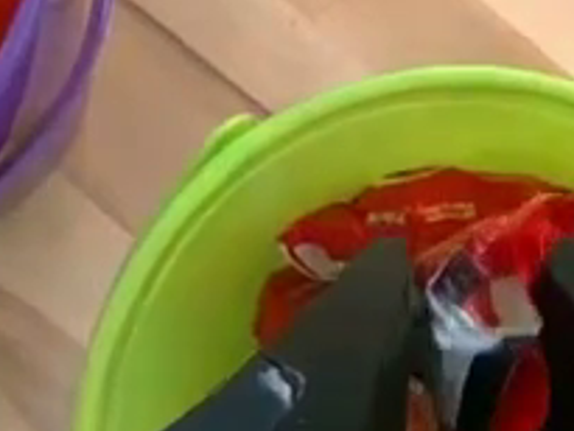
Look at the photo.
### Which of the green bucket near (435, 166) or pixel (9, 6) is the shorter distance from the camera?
It looks like the green bucket near (435, 166) is nearer.

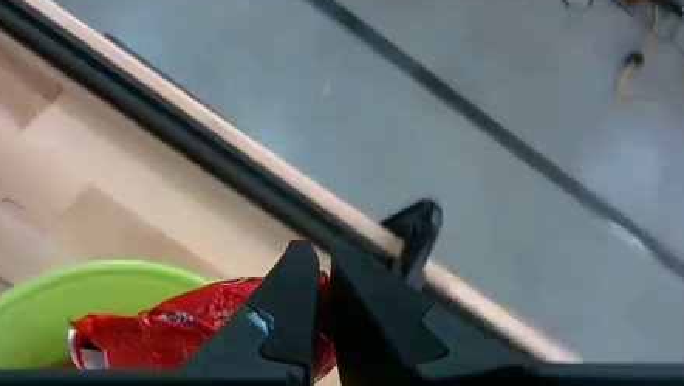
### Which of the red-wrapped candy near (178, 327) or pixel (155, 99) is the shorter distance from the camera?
It looks like the red-wrapped candy near (178, 327) is nearer.

